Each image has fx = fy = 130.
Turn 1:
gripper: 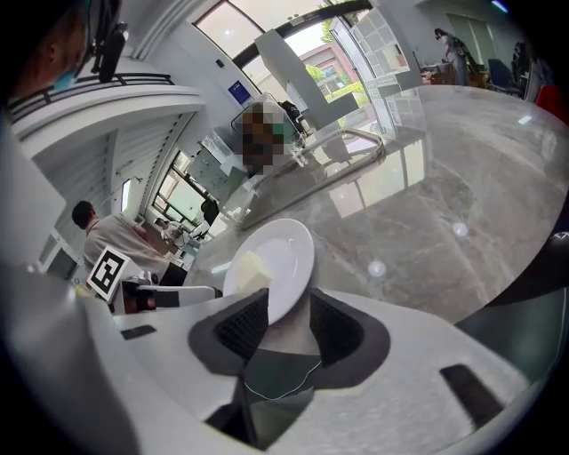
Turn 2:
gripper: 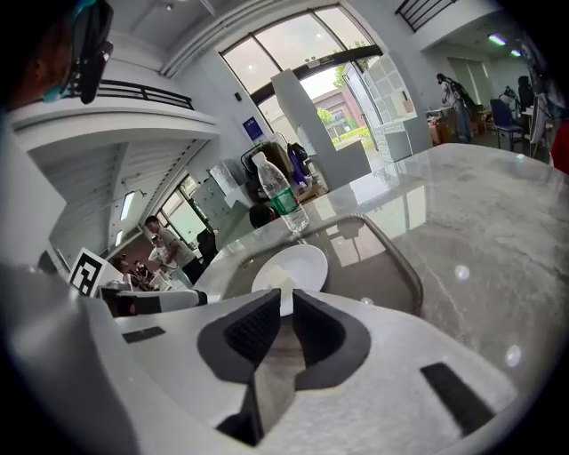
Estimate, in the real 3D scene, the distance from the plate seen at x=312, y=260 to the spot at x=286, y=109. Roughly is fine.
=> Estimated: 213 cm.
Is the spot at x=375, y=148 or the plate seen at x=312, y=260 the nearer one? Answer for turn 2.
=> The plate seen at x=312, y=260 is in front.
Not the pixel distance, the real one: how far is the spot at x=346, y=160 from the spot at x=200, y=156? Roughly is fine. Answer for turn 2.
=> The distance is about 337 cm.
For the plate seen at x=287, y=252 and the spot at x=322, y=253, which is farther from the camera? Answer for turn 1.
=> The plate seen at x=287, y=252 is the more distant one.
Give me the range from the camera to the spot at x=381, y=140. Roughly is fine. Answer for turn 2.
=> 209 cm or so.
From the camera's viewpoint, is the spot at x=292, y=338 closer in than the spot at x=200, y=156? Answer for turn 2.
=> yep
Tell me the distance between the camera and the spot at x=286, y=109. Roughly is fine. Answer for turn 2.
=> 157 cm or so.
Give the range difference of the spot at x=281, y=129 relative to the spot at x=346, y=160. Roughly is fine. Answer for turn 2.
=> The spot at x=281, y=129 is 142 cm farther back.
